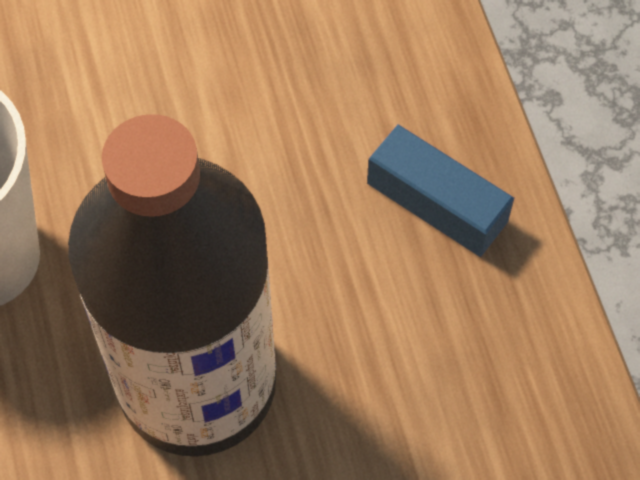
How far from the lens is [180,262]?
18.50 inches

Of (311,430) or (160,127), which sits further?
(311,430)

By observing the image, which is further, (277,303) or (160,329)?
(277,303)

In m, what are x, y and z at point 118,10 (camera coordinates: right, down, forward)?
(-0.101, -0.115, 0.711)

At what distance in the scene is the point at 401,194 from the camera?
651 mm

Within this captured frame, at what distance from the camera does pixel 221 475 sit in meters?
0.604

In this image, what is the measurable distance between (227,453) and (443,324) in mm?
112

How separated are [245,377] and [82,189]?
0.160 meters

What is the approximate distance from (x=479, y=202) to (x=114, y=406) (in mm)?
184

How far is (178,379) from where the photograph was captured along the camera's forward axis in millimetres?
525

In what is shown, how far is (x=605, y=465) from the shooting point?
0.606m

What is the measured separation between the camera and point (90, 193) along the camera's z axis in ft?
1.641

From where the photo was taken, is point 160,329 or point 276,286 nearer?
point 160,329

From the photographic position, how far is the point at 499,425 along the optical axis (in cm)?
61.4

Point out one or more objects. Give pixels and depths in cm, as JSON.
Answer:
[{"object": "block", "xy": [439, 190], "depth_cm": 63.6}]

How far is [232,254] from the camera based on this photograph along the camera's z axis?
18.98 inches

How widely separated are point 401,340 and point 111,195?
20.4cm

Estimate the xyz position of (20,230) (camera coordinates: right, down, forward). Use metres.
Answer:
(-0.125, -0.004, 0.593)
